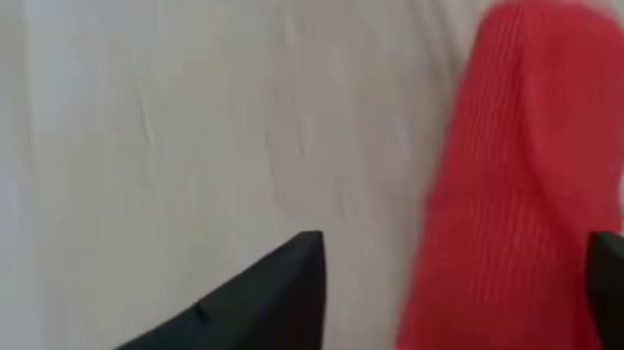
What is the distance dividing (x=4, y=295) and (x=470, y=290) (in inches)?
4.57

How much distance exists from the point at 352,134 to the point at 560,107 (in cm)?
6.3

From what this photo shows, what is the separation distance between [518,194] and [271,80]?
0.09 meters

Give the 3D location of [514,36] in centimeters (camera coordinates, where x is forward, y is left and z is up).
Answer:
(13.1, -4.8, 3.3)

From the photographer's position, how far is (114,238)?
162mm

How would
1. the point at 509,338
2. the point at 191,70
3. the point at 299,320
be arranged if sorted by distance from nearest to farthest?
the point at 299,320 → the point at 509,338 → the point at 191,70

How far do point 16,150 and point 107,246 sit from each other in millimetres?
38

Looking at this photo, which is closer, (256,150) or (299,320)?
(299,320)

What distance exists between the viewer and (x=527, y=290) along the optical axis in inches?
4.30

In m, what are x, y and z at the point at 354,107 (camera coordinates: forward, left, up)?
(0.172, -0.013, 0.020)

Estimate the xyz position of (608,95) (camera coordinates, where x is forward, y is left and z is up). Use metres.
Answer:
(0.128, -0.071, 0.019)

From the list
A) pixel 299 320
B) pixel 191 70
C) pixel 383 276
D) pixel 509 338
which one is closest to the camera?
pixel 299 320

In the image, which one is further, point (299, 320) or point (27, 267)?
point (27, 267)

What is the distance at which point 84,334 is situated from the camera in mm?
154

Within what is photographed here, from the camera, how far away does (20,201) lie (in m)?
0.17

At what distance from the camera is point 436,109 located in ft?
0.56

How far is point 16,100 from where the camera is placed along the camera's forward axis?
0.577 feet

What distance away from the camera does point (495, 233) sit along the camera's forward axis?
0.12m

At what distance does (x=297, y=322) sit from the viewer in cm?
8.3

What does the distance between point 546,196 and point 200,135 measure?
9.8 cm

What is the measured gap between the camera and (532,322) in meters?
0.11

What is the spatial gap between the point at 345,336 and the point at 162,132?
0.250 ft

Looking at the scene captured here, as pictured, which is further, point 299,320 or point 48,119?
point 48,119
